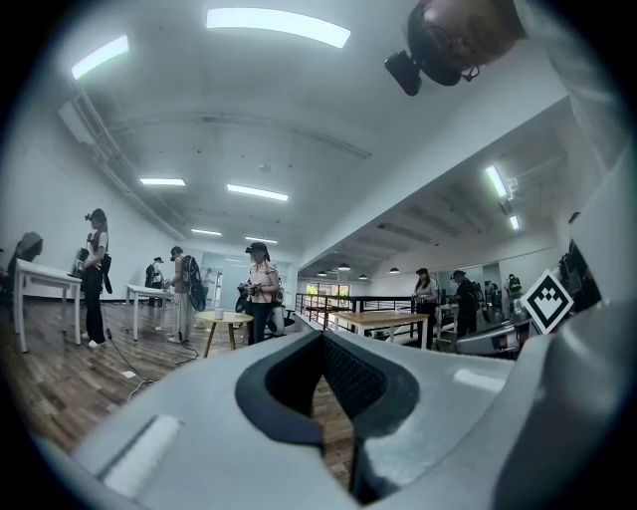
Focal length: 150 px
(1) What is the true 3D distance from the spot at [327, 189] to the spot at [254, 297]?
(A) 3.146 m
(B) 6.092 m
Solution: (A) 3.146 m
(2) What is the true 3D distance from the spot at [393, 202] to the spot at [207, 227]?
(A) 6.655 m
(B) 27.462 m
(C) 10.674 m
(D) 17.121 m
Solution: (A) 6.655 m
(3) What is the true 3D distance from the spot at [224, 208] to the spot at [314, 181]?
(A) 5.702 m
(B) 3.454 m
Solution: (B) 3.454 m
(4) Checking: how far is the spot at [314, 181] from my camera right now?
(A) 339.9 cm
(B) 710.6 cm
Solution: (A) 339.9 cm
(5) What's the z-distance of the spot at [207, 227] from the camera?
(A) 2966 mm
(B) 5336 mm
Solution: (B) 5336 mm
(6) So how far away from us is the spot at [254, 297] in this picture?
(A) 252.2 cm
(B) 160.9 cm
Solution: (B) 160.9 cm
